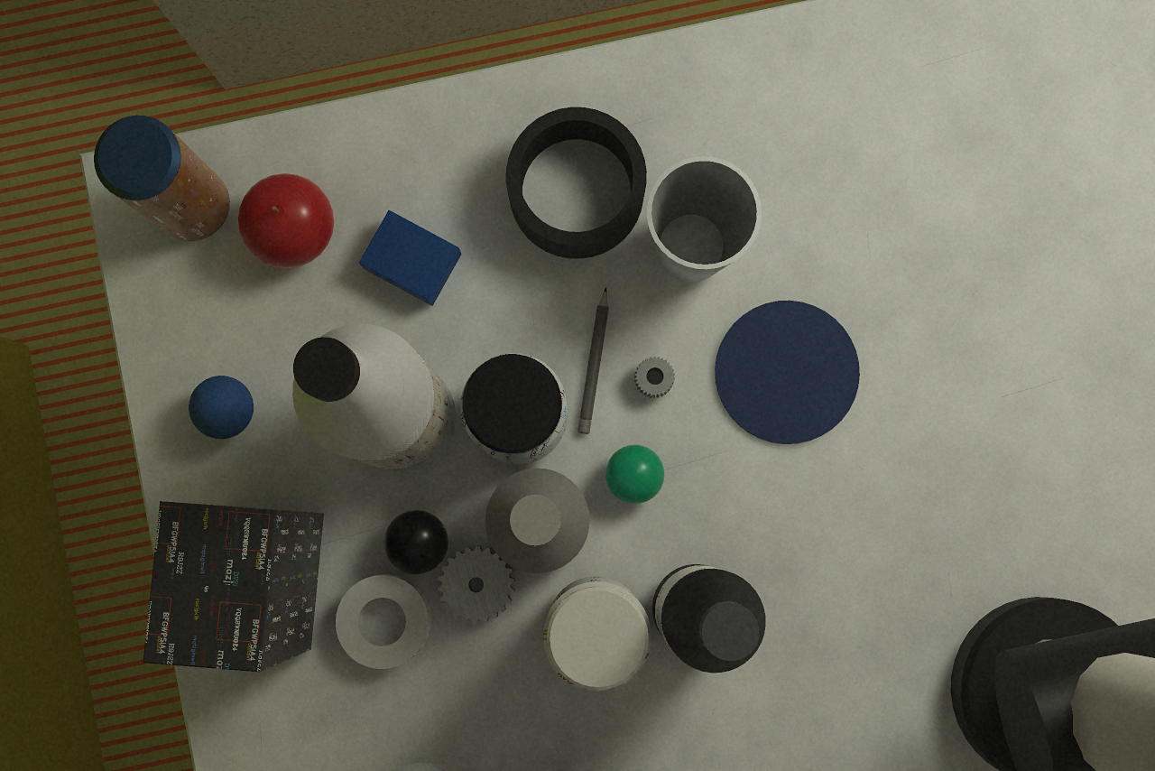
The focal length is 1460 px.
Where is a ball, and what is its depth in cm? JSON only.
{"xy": [416, 542], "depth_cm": 95.6}
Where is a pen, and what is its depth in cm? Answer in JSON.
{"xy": [594, 365], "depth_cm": 100.2}
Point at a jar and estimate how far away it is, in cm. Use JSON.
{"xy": [514, 408], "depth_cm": 90.7}
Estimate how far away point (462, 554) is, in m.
0.982
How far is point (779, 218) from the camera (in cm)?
102.0
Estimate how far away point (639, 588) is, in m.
0.995
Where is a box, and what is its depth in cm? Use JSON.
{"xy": [232, 586], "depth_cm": 83.8}
